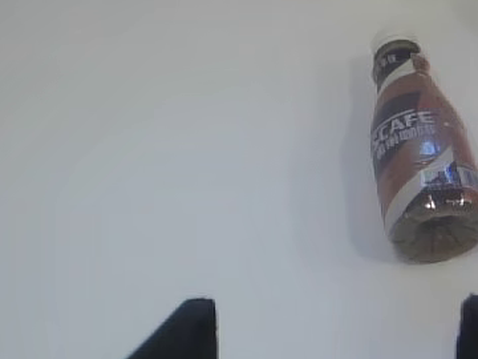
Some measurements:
Q: Does the left side of the frame lie nearer to the bottle near [434, 205] than the right side does?
A. yes B. no
A: B. no
Q: For the shortest reach from an image edge to the bottle near [434, 205], should the arm enter from the right or left edge?
A. right B. left
A: A. right
